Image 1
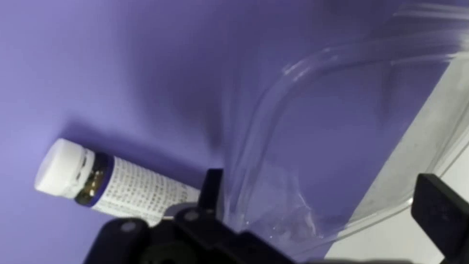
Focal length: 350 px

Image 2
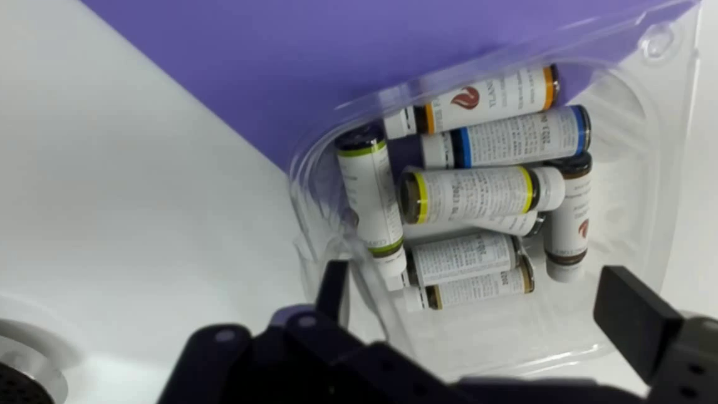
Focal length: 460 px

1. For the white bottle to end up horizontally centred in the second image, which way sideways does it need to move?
left
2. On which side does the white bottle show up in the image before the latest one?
left
